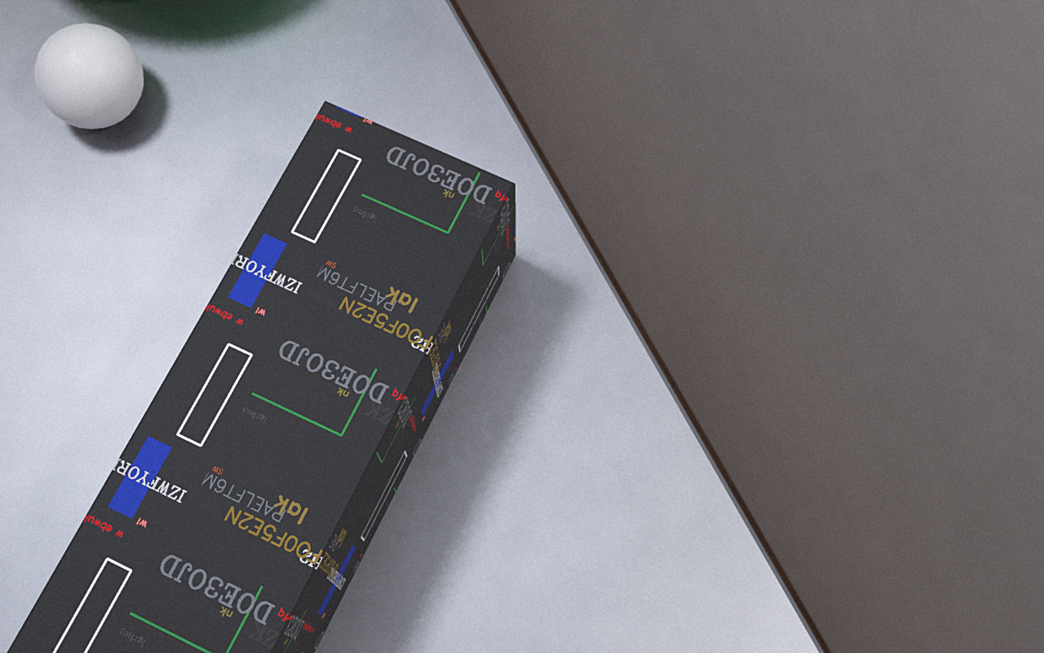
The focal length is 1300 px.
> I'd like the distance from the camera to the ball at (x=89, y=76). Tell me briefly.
48.1 centimeters.
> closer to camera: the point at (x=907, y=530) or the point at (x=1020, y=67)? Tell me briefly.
The point at (x=1020, y=67), it seems.
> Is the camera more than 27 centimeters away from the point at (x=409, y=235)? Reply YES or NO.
YES
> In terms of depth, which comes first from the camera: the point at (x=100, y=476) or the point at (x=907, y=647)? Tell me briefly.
The point at (x=100, y=476) is closest.
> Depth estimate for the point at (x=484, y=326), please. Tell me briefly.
About 49.0 centimeters.
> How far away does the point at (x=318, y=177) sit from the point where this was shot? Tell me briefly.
Roughly 43.5 centimeters from the viewpoint.
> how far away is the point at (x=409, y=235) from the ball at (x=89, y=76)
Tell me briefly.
Roughly 14.8 centimeters in a straight line.
